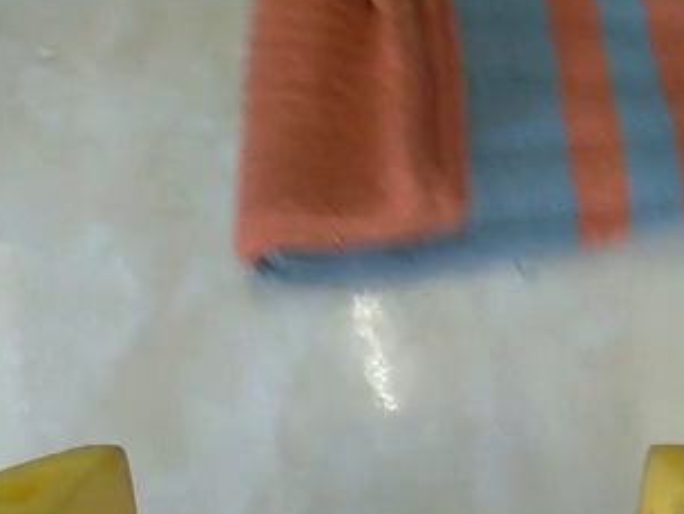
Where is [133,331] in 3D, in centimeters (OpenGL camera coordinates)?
(-3.9, -1.4, -16.9)

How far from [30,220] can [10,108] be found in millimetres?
25

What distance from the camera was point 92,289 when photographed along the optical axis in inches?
6.72

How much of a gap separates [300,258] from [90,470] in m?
0.09

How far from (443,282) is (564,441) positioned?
1.41 inches

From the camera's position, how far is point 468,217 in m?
0.16

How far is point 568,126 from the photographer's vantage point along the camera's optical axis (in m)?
0.16

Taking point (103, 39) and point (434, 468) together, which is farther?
point (103, 39)

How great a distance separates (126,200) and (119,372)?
33mm

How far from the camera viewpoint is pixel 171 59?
18.1 centimetres

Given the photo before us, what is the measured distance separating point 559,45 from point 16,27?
113 mm

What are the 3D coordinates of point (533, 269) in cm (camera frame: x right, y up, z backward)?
(3.7, -0.2, -16.9)

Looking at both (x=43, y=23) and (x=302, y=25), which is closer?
(x=302, y=25)

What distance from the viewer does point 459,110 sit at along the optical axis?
0.524ft

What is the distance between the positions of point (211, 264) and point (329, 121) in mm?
40

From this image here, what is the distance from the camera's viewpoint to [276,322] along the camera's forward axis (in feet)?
0.55

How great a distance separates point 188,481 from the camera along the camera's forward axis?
0.16 m

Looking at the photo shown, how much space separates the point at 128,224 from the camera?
0.17 metres

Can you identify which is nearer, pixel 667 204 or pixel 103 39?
pixel 667 204

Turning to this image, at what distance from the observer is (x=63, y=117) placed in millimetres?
179

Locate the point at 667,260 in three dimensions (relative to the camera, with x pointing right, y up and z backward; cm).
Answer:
(6.3, -0.1, -16.8)
